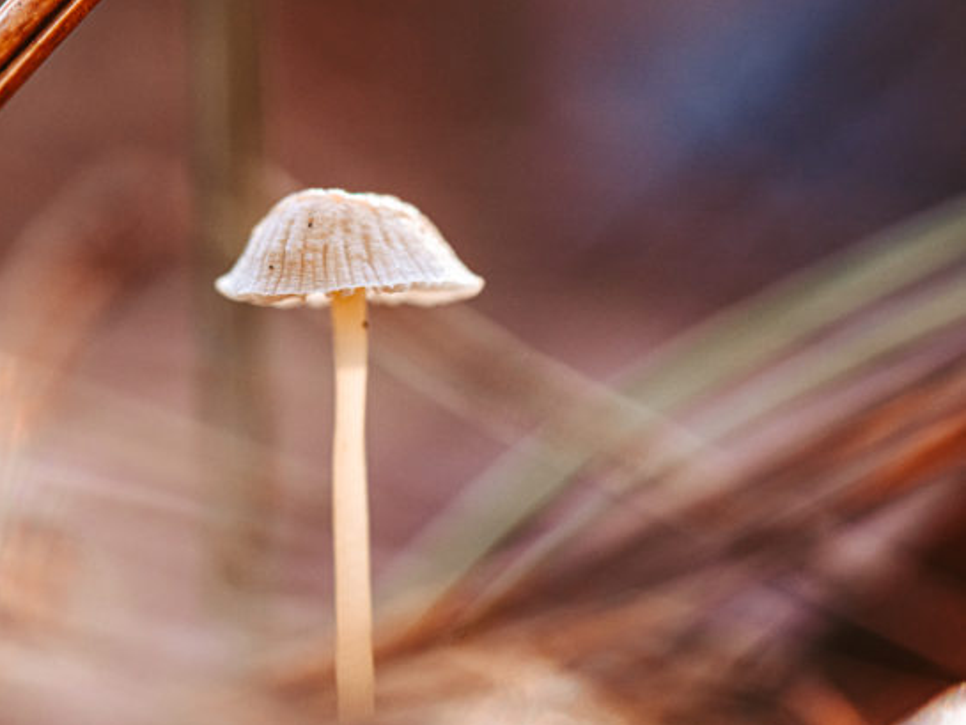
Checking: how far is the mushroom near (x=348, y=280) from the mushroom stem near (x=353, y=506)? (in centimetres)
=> 1.0
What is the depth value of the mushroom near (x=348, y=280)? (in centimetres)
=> 5.6
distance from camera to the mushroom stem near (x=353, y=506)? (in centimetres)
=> 5.5
